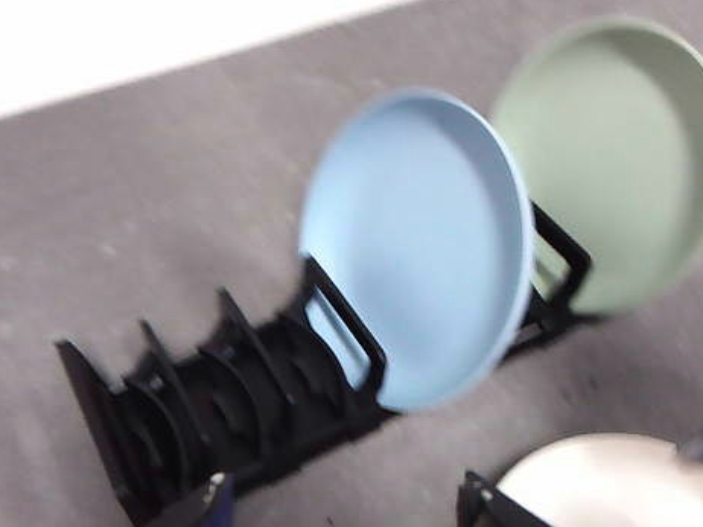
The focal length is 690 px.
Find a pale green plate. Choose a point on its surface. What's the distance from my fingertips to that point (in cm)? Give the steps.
Where the fingertips would meet: pixel (346, 497), depth ~ 13.3 cm
Pale green plate: pixel (613, 119), depth ~ 48.9 cm
Forward = object depth - fingertip depth = 48.9 - 13.3 = 35.6 cm
Right of the fingertips ~ 18.8 cm
Down from the fingertips ~ -19.4 cm
Straight-line distance = sqrt(forward**2 + right**2 + down**2) = sqrt(35.6**2 + 18.8**2 + (-19.4)**2) = 44.7 cm
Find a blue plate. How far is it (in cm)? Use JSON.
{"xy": [417, 226], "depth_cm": 45.8}
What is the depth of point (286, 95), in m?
0.717
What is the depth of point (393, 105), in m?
0.440
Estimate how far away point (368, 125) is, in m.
0.459
